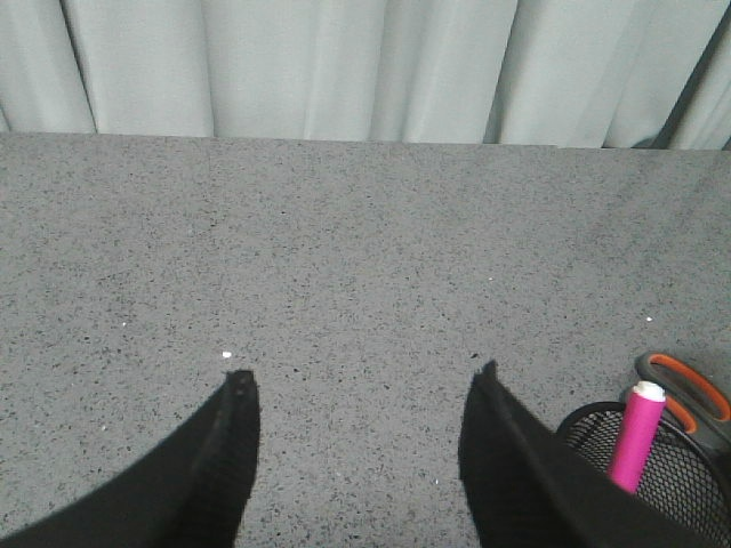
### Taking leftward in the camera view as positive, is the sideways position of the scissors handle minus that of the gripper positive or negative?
Negative

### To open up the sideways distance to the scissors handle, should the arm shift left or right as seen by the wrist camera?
Left

